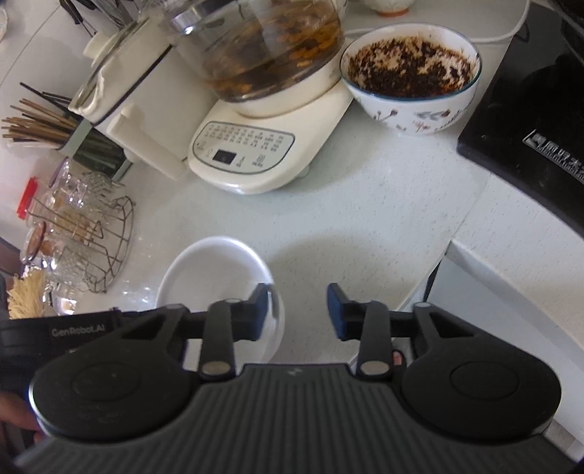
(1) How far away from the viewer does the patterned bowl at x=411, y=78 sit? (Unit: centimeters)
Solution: 22.2 centimeters, roughly.
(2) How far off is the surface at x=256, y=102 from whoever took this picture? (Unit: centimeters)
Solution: I'd say 23.1 centimeters.
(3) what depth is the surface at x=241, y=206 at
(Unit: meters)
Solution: It's roughly 0.266 meters from the lens.
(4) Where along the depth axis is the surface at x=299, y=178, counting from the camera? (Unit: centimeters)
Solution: 25.0 centimeters or so.
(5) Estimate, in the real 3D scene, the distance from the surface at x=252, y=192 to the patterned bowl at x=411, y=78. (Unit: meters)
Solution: Close to 0.193 meters.
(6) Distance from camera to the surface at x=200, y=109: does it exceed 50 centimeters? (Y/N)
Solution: N.
